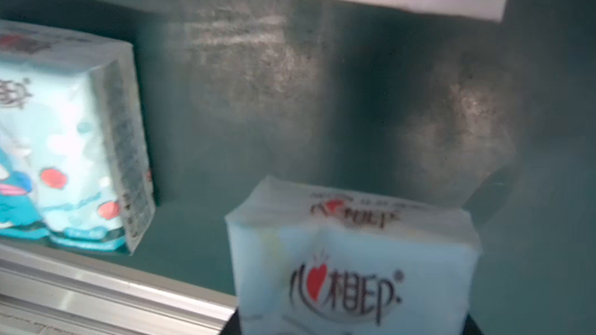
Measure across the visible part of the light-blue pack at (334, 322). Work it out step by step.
True size ~ 4.3 cm
Edge pixels: (239, 322), (464, 322)
Size in the image = 464 - 239 = 225 px
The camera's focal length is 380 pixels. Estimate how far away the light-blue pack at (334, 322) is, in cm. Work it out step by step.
Distance from the camera = focal length * true size / size in the image = 380 * 4.3 / 225 = 7.3 cm
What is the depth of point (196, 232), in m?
0.163
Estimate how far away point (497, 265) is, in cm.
15.2
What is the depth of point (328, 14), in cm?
11.6
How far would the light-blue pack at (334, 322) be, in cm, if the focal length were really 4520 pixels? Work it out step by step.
Distance from the camera = focal length * true size / size in the image = 4520 * 4.3 / 225 = 86.4 cm
